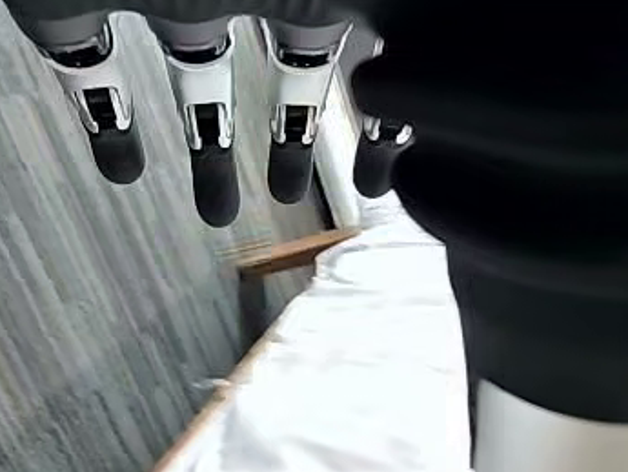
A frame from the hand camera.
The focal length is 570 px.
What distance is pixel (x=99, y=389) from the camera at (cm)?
~77.3 cm

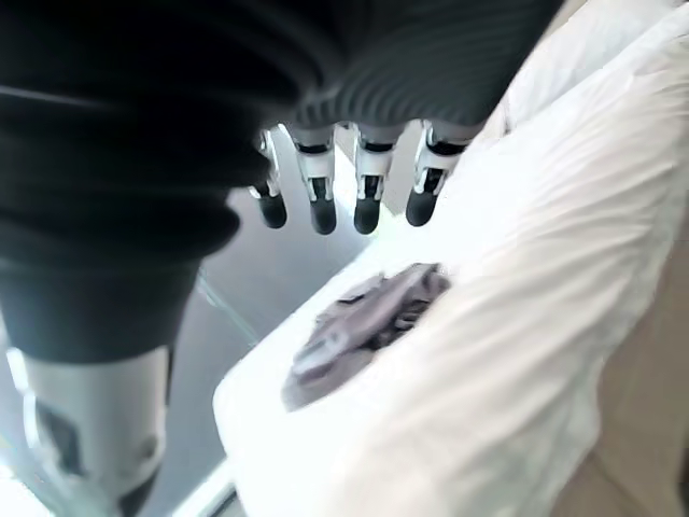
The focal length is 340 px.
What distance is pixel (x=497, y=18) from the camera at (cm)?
~6.4 cm

